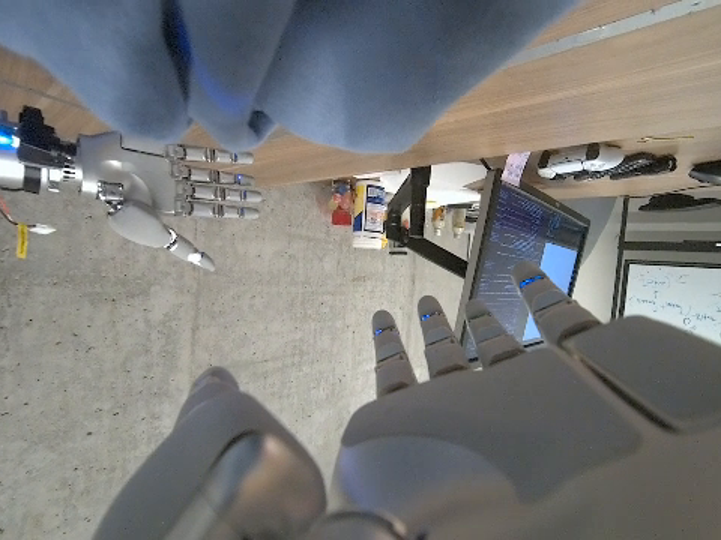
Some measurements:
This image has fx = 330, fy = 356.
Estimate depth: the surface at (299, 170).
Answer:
Depth: 0.796 meters.
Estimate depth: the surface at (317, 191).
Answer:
Depth: 1.256 meters.
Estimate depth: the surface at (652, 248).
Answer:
Depth: 1.620 meters.
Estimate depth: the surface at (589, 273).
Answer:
Depth: 1.916 meters.
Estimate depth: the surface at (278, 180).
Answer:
Depth: 0.920 meters.
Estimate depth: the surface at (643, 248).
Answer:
Depth: 1.640 meters.
